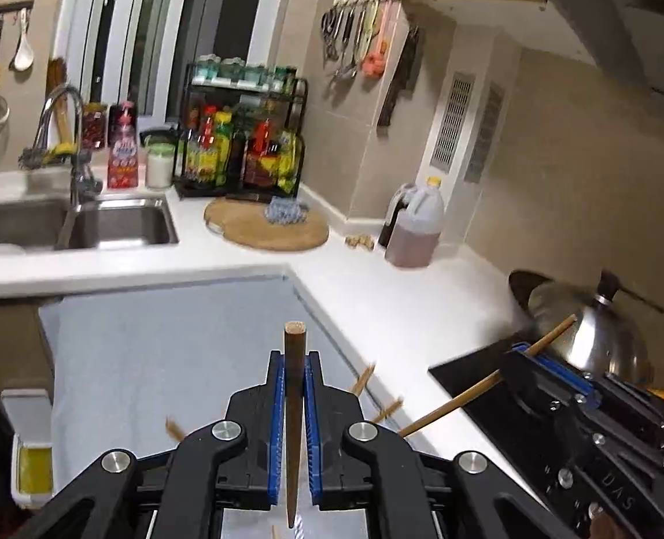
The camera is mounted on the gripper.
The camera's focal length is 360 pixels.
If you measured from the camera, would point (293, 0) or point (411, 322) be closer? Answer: point (411, 322)
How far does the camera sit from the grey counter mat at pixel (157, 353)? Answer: approximately 535 mm
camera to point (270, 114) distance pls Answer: approximately 1102 mm
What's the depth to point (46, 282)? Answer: approximately 534 mm
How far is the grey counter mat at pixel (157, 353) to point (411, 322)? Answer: approximately 502 mm
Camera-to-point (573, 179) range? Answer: approximately 753 mm
